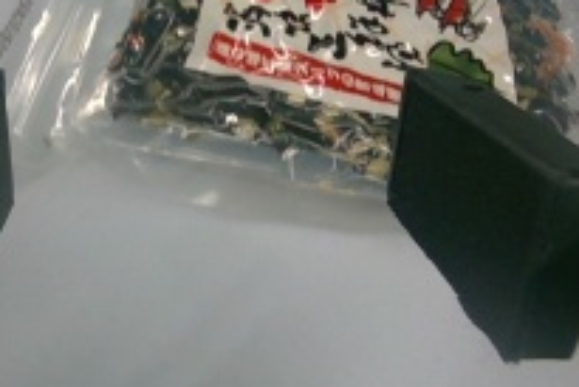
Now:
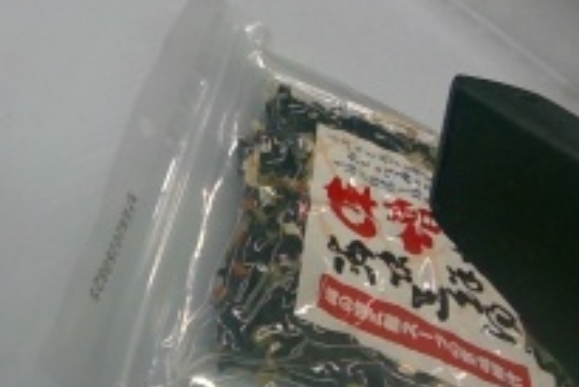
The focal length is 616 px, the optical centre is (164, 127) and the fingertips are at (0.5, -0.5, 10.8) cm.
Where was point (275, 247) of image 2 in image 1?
[171, 19]
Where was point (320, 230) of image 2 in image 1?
[218, 0]
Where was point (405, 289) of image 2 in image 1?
[301, 38]
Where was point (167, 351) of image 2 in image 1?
[64, 106]
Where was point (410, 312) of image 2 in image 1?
[304, 54]
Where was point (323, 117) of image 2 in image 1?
out of view
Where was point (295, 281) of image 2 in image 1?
[190, 43]
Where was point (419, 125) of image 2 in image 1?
out of view
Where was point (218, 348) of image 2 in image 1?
[113, 101]
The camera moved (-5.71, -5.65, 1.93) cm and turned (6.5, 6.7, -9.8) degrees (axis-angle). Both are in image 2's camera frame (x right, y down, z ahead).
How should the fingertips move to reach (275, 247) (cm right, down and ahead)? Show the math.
In image 1: (171, 19)
Lens distortion: small
Without the rotation = (171, 19) rotated by (-6.5, -6.7, 9.8) degrees = (112, 86)
Shift in x = 112 - 275 = -163 px
Pixels from centre = 112 - 164 = -52 px
Depth = (focal length × move right - pixels from centre × move ahead) / shift = (616 × (-5.71) - (-52) × 1.93) / (-163) = (-3517.36 - (-100.36)) / (-163) = -3417 / (-163) = 21.0 cm
Right of the camera = (x - centre x) × depth / focal length = (275 - 164) × 21.0 / 616 = 3.8 cm
Down from the camera = (y - centre y) × depth / focal length = (247 - 127) × 21.0 / 616 = 4.1 cm
From the fingertips = (right, down, depth) - fingertips = (3.8, 4.1, 21.0) - (0.5, -0.5, 10.8) = (3.3, 4.6, 10.2) cm
Is that point where the fingertips would close? no
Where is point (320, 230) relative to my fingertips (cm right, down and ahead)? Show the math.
In image 1: (218, 0)
Lens distortion: small
Without the rotation = (218, 0) rotated by (-6.5, -6.7, 9.8) degrees = (160, 76)
Shift in x = 160 - 320 = -160 px
Pixels from centre = 160 - 164 = -4 px
Depth = (focal length × move right - pixels from centre × move ahead) / shift = (616 × (-5.71) - (-4) × 1.93) / (-160) = (-3517.36 - (-7.72)) / (-160) = -3509.64 / (-160) = 21.9 cm
Right of the camera = (x - centre x) × depth / focal length = (320 - 164) × 21.9 / 616 = 5.5 cm
Down from the camera = (y - centre y) × depth / focal length = (230 - 127) × 21.9 / 616 = 3.7 cm
From the fingertips = (right, down, depth) - fingertips = (5.5, 3.7, 21.9) - (0.5, -0.5, 10.8) = (5.0, 4.2, 11.1) cm
Is that point where the fingertips would close? no
